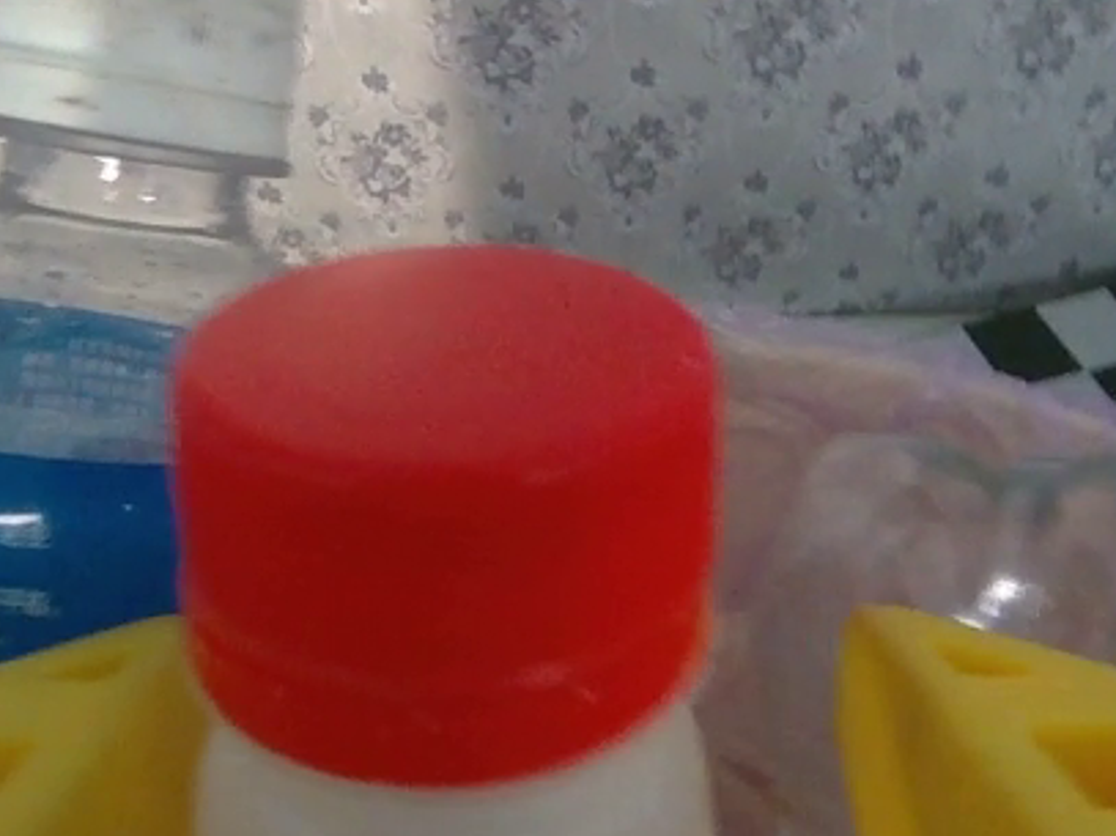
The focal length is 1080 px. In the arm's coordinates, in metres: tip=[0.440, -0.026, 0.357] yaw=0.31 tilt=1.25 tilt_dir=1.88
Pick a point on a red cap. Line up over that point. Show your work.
Red cap: pixel (448, 450)
Going straight down, the gripper lands at: (527, 672)
Gap right in the picture: about -0.006 m
Gap up in the picture: about -0.001 m
Picture right, in the arm's axes = (cos(yaw), sin(yaw)) = (cos(0.31), sin(0.31)) = (0.952, 0.305)
Picture up, in the arm's axes = (-sin(yaw), cos(yaw)) = (-0.305, 0.952)
Move = gap right * picture right + gap up * picture up = -0.006 * (0.952, 0.305) + (-0.001) * (-0.305, 0.952) = (-0.005, -0.003) m
Goal = tip + move = (0.440, -0.026) + (-0.005, -0.003) = (0.435, -0.029) m
Length of the move = sqrt((-0.005)^2 + (-0.003)^2) = 0.006 m
Lined up before moving (within 0.02 m)? 0.006 < 0.02, so yes
